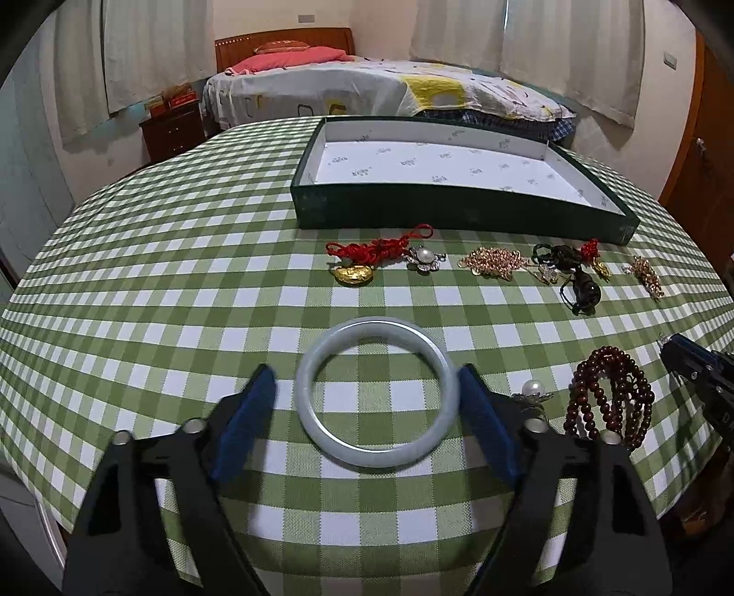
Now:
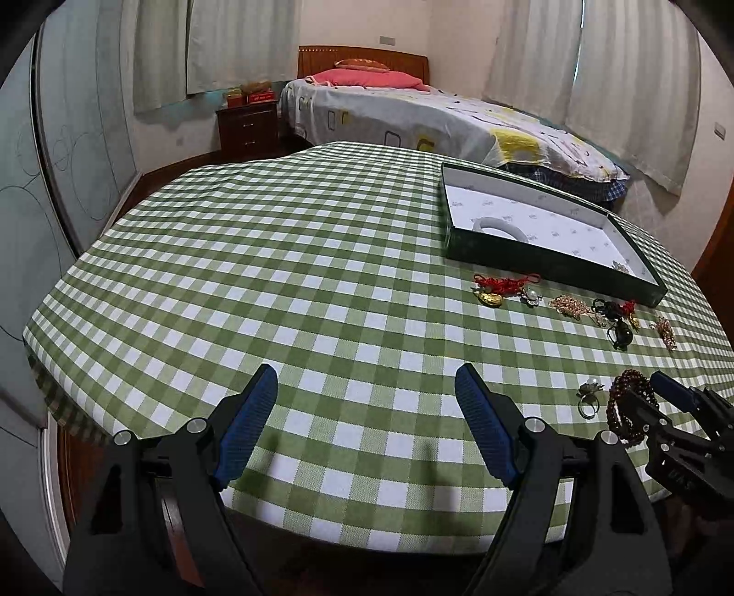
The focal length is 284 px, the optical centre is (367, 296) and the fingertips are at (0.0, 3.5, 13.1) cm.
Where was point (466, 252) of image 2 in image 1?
[322, 215]
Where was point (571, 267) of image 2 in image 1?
[489, 204]
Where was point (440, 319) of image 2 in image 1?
[267, 321]
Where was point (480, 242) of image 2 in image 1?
[338, 197]
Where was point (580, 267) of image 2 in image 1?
[501, 204]
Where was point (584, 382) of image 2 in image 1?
[520, 389]
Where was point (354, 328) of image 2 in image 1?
[167, 351]
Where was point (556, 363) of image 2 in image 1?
[467, 361]
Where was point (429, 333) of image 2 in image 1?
[249, 344]
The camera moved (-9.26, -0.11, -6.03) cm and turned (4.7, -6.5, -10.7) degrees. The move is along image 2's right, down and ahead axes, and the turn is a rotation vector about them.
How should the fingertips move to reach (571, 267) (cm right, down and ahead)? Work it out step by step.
In image 1: (489, 204)
Lens distortion: too large to triangulate
Depth ≈ 23.3 cm
Right of the camera ≈ 20.9 cm
Down from the camera ≈ -3.0 cm
From the fingertips = (right, down, depth) - fingertips = (20.9, -3.0, 23.3) - (0.0, 3.5, 13.1) = (20.9, -6.5, 10.2) cm
Between the fingers? no
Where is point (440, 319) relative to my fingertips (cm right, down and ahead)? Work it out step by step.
In image 1: (267, 321)
Lens distortion: small
Without the rotation = (267, 321) rotated by (-4.7, 6.5, 10.7) degrees = (296, 328)
Disparity in x = 296 - 440 = -144 px
Pixels from centre = 296 - 367 = -71 px
Depth = (focal length × move right - pixels from centre × move ahead) / disparity = (284 × (-9.26) - (-71) × (-6.03)) / (-144) = (-2629.84 - 428.13) / (-144) = -3057.97 / (-144) = 21.2 cm
Right of the camera ≈ 5.6 cm
Down from the camera ≈ 1.8 cm
From the fingertips = (right, down, depth) - fingertips = (5.6, 1.8, 21.2) - (0.0, 3.5, 13.1) = (5.6, -1.7, 8.1) cm
Between the fingers? no
